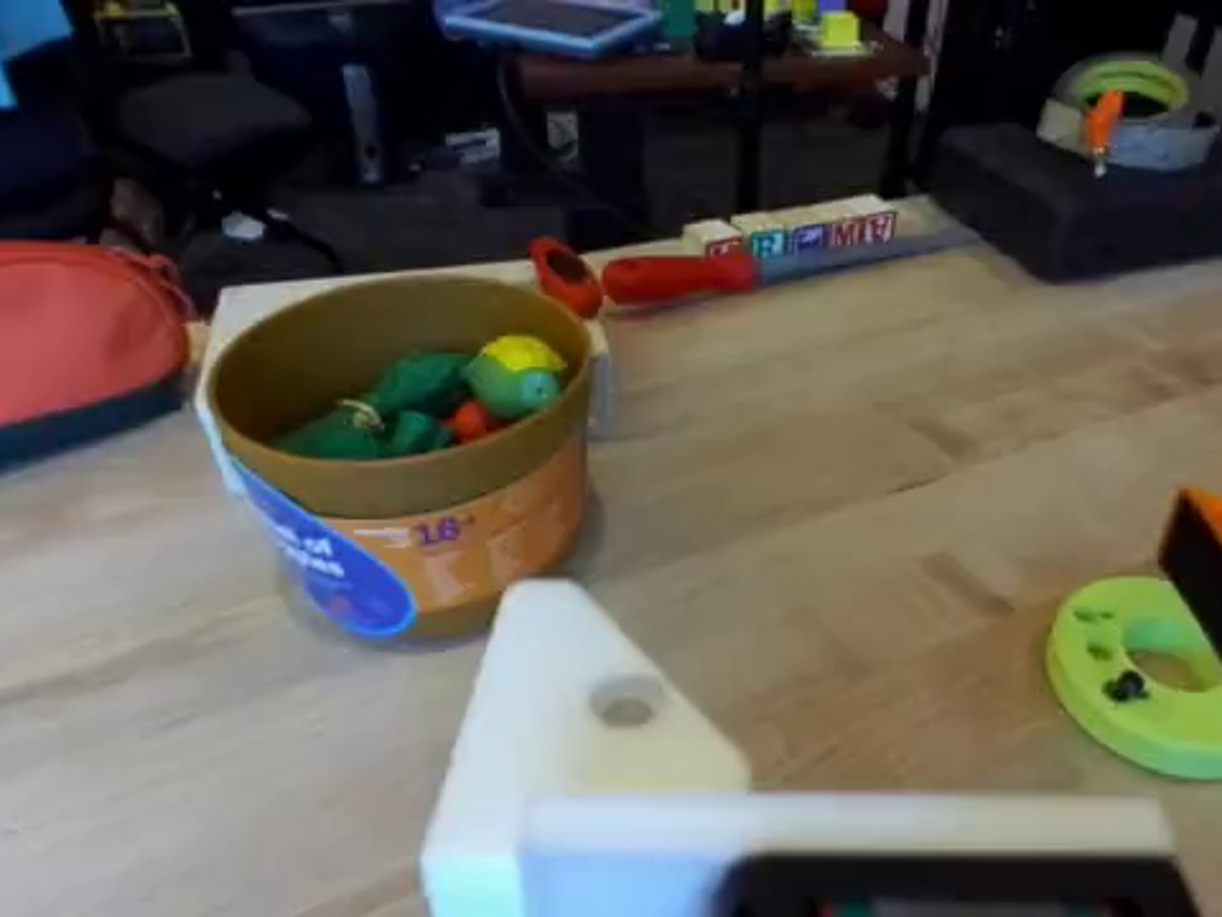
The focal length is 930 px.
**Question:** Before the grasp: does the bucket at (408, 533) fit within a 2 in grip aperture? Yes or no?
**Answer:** No

